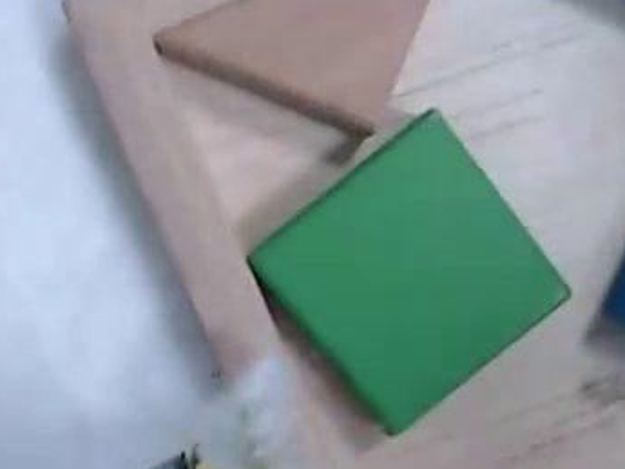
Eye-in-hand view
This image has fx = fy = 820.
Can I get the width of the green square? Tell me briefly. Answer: The green square has a width of 0.036m.
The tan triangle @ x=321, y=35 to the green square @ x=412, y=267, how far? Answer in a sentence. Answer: A straight line from the tan triangle to the green square would be 0.037m long.
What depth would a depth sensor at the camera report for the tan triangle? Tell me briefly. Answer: The scene depth at the tan triangle is 0.122m.
